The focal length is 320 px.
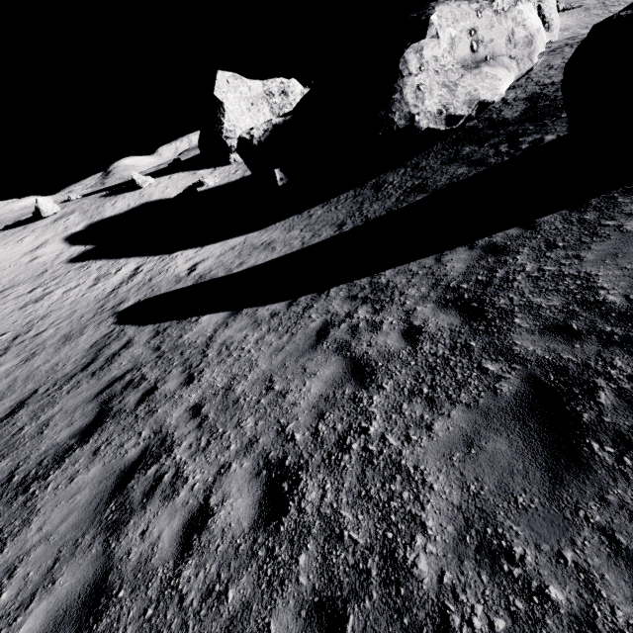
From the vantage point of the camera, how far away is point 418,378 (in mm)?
4434

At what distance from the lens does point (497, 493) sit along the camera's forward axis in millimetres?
2791

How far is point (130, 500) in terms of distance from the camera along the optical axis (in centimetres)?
445

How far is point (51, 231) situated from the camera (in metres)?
27.3

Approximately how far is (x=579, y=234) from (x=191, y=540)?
773 cm

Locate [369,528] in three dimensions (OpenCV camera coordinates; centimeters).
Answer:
(49, 198, 296)

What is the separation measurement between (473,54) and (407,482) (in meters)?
20.8

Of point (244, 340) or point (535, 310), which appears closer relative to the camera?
point (535, 310)

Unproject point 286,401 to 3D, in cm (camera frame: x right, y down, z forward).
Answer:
(-49, 136, 511)

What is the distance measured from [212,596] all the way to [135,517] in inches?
71.7

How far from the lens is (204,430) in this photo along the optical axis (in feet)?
17.2

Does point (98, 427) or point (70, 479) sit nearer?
point (70, 479)

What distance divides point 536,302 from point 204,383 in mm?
6153

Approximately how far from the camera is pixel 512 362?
3992 mm

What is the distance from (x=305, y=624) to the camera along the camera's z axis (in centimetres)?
252

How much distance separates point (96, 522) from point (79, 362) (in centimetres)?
766

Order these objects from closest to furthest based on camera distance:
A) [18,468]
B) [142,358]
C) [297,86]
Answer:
[18,468]
[142,358]
[297,86]

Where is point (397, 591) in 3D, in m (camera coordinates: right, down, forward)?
(0.63, 2.15, 2.47)

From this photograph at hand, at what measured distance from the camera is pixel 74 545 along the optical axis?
4.11 metres

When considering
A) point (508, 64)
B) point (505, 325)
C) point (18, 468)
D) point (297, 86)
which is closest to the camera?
point (505, 325)

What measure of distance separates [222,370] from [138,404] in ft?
6.32

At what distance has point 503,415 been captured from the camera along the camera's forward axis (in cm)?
341
